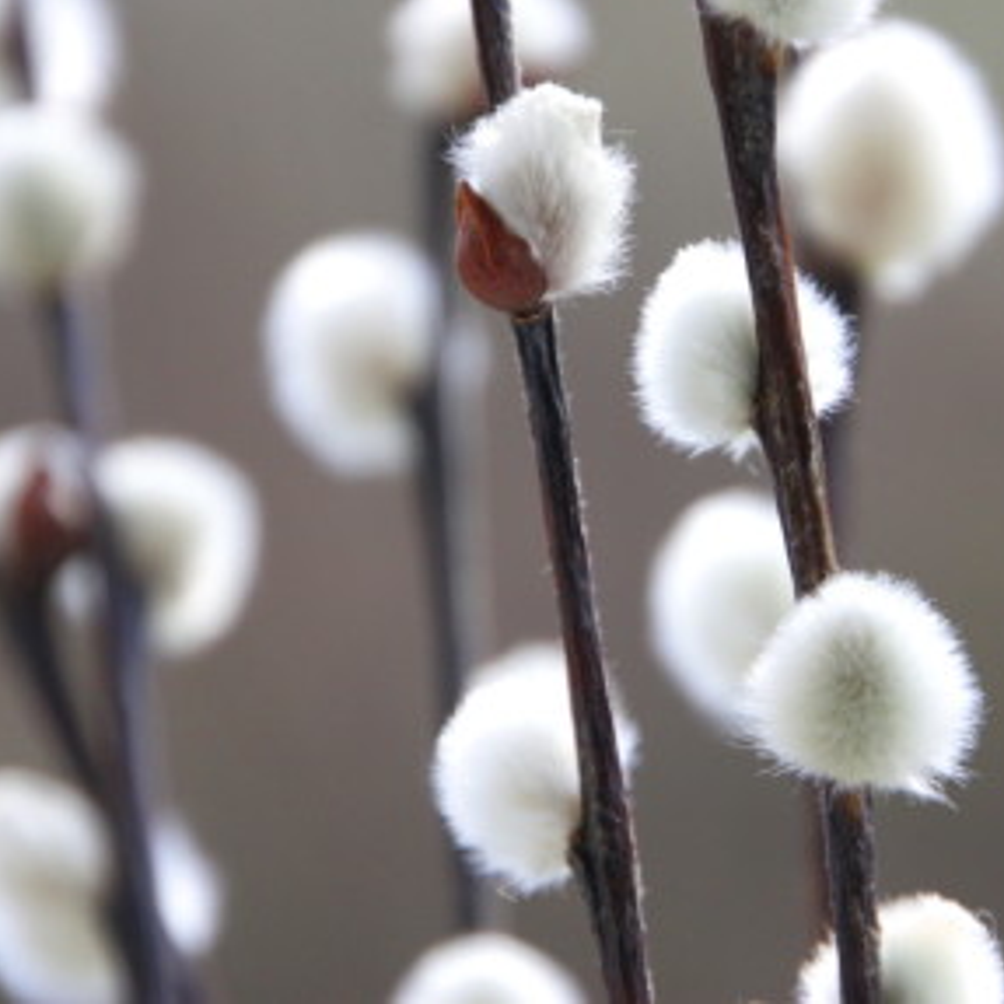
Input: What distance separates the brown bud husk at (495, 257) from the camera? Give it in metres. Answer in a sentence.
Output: The brown bud husk at (495, 257) lies at roughly 0.19 m from the camera.
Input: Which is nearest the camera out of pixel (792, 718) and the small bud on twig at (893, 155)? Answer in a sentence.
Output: Looking at pixel (792, 718) and the small bud on twig at (893, 155), the camera sits closer to pixel (792, 718).
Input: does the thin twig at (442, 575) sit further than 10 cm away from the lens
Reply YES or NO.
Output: YES
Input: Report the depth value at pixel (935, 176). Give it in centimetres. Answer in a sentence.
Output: In this image, the depth of pixel (935, 176) is roughly 25 cm.
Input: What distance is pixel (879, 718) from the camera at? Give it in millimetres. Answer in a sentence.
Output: Pixel (879, 718) sits 199 mm from the camera.
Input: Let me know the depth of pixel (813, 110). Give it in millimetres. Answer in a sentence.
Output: In camera coordinates, pixel (813, 110) has a depth of 246 mm.
